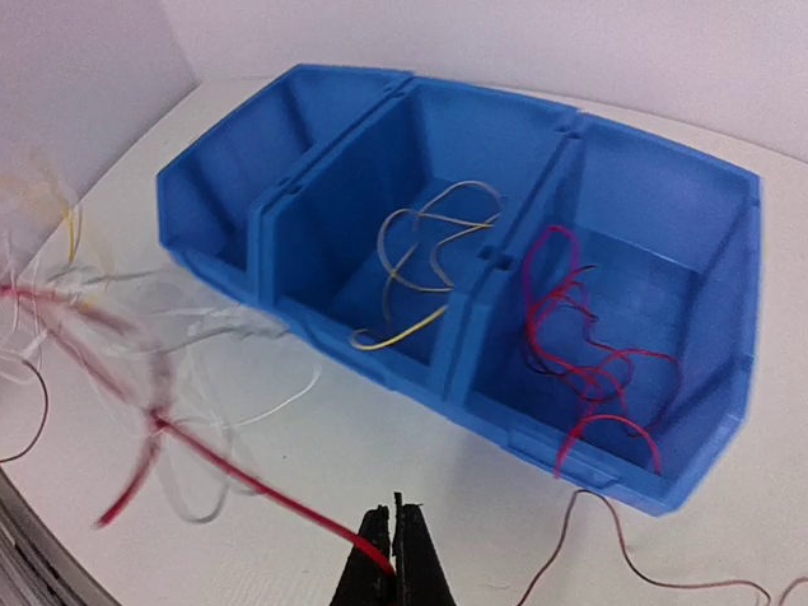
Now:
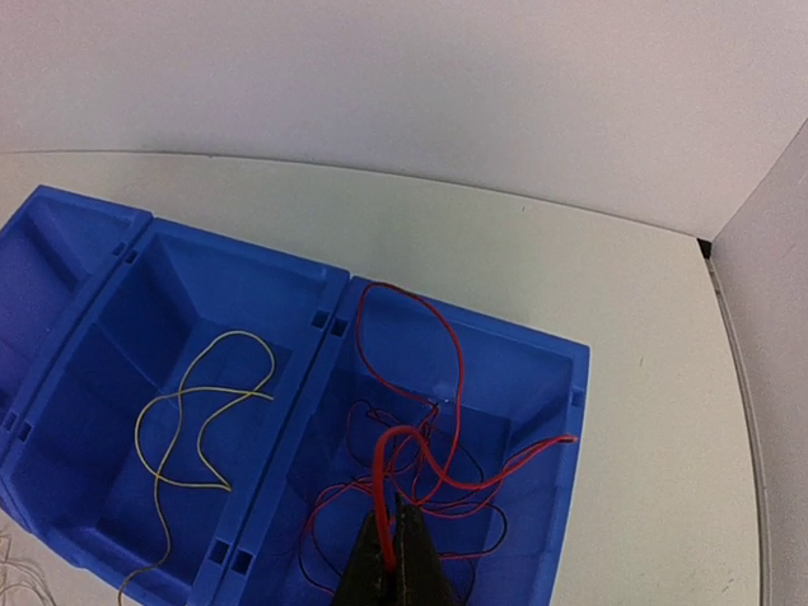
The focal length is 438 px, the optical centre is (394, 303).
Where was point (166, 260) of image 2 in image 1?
[421, 110]
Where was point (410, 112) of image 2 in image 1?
[602, 44]
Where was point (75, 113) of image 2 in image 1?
[305, 41]
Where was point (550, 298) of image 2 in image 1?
hidden
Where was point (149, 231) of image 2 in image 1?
[412, 83]
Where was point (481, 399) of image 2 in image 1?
[674, 242]
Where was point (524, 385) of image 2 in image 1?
[711, 217]
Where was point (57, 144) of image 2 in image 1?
[282, 70]
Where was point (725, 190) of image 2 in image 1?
out of view
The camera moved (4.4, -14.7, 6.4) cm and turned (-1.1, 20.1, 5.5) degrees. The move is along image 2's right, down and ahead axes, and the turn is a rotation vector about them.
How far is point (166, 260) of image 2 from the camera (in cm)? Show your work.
Same point in image 1: (421, 110)
Lens distortion: too large to triangulate
Depth by eye: about 28.8 cm
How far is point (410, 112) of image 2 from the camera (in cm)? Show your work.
Same point in image 1: (602, 44)
Lens distortion: too large to triangulate
Depth by eye: about 41.4 cm
